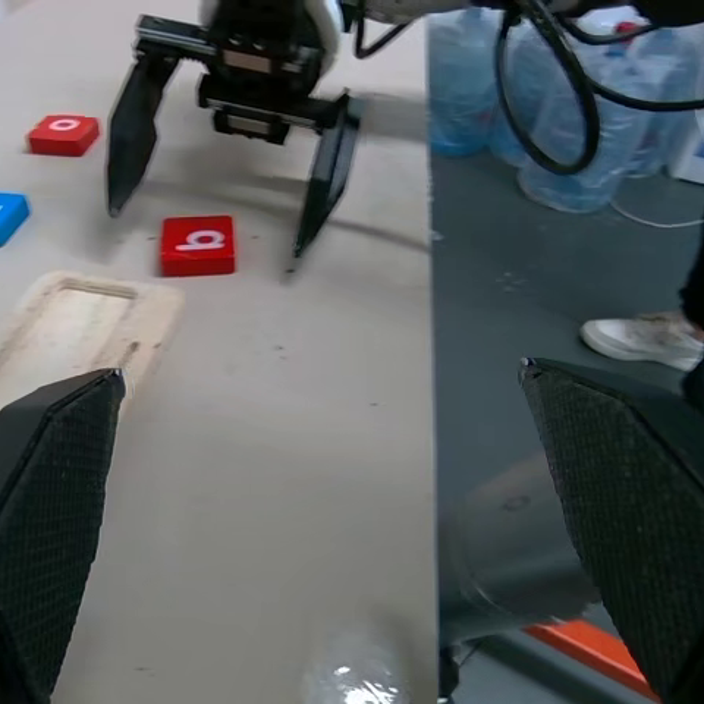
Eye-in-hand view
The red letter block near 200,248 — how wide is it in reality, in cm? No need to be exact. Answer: 3 cm
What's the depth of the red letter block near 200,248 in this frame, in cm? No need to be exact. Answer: The red letter block near 200,248 sits about 23 cm away.
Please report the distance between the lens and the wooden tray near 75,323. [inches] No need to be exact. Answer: Around 8 in.
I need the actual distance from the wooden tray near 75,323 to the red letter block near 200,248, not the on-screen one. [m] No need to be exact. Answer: About 0.06 m.
